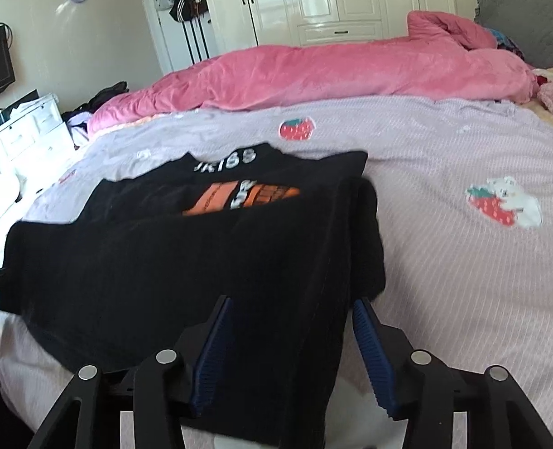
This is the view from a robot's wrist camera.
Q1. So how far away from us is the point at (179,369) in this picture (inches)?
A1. ~2.7 in

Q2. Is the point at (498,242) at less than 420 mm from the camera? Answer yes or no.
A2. Yes

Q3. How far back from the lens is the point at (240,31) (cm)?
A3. ~222.8 cm

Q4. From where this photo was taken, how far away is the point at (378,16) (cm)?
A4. ~194.9 cm

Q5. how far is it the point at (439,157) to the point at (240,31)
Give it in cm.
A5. ~270.3 cm

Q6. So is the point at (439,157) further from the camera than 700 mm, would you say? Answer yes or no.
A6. No

